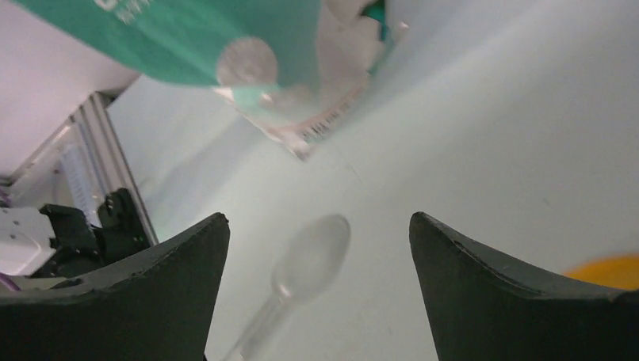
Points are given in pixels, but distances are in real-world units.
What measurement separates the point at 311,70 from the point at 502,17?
262 mm

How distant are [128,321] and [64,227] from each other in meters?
0.439

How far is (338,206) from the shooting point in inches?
16.66

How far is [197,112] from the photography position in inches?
21.00

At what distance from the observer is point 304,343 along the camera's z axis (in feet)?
1.358

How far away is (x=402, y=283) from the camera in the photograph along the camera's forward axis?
382mm

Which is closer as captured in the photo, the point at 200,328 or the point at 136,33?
the point at 200,328

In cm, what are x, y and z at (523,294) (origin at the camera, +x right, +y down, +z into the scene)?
(4.0, 2.2, 6.6)

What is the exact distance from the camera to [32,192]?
65.8 centimetres

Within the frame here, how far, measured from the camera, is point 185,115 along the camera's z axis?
54.2 centimetres

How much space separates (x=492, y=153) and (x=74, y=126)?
0.710m

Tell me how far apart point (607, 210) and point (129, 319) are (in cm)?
40.2

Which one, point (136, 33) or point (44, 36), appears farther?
point (44, 36)

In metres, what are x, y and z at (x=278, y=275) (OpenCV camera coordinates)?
(-0.053, 0.123, 0.439)

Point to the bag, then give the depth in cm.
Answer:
[217,35], 19.1 cm

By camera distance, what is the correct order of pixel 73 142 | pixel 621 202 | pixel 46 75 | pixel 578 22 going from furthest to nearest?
1. pixel 73 142
2. pixel 46 75
3. pixel 578 22
4. pixel 621 202

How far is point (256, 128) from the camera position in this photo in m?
0.487

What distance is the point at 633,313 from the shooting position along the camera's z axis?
0.045 m
